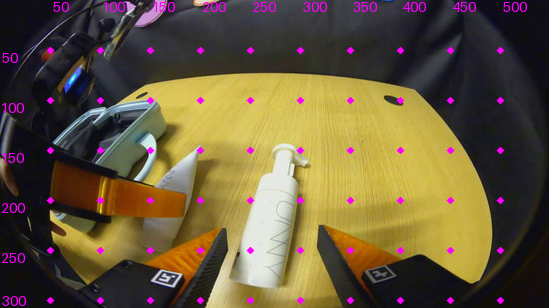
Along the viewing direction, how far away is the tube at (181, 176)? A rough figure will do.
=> about 8in
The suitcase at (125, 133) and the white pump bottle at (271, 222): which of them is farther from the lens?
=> the suitcase
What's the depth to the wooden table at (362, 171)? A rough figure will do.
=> about 10in
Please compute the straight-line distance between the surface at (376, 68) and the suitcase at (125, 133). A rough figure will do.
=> about 30in
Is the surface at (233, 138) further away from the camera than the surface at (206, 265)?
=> yes
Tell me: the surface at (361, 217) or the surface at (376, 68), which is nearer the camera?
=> the surface at (361, 217)
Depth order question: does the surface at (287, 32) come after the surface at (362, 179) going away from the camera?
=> yes
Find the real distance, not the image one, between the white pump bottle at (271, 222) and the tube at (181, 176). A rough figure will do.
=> about 5in
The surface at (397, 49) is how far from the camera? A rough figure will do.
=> about 18in
